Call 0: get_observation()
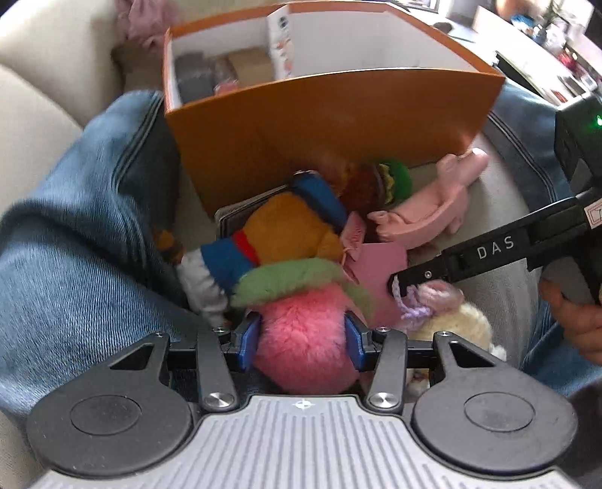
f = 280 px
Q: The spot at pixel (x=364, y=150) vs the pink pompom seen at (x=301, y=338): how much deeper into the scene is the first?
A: 8.1 cm
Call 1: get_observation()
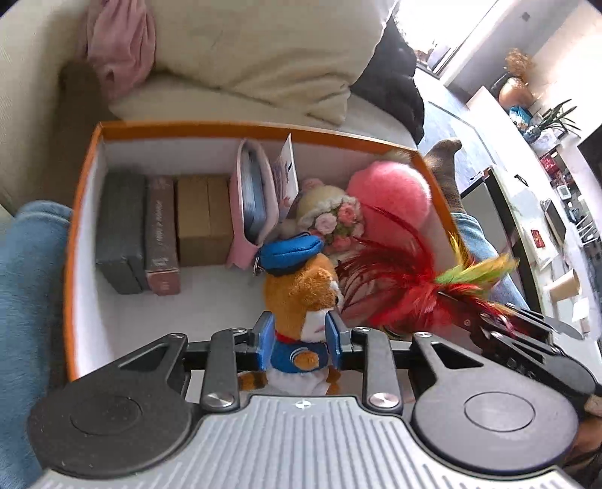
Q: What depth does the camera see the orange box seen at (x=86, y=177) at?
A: 12.3 cm
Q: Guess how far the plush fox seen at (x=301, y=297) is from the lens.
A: 16.9 cm
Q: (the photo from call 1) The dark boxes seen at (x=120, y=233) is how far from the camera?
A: 15.2 cm
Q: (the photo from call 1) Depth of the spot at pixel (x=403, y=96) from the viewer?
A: 49.7 cm
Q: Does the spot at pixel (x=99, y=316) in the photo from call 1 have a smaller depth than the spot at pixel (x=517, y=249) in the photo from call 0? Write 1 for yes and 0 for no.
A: 0
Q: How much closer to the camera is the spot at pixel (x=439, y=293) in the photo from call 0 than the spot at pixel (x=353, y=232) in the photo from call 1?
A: 7.7 cm
